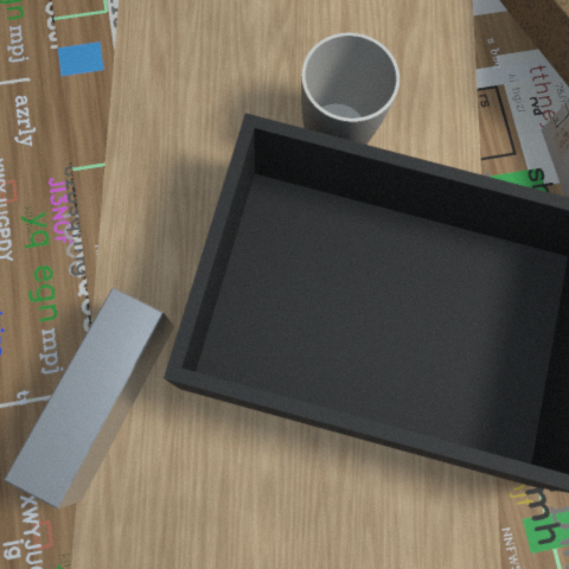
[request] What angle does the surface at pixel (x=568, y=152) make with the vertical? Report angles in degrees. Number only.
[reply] 0
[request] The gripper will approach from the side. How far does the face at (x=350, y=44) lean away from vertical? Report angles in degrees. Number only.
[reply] 2
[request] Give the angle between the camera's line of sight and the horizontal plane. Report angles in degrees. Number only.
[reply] 77
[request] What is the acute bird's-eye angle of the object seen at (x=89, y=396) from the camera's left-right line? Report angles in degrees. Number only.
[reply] 64
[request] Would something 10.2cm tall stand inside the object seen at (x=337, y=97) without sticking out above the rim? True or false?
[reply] False
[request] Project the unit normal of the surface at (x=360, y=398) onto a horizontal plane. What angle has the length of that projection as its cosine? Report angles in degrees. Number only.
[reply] 90
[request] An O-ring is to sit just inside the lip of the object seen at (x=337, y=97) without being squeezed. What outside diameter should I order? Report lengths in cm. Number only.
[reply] 5.4
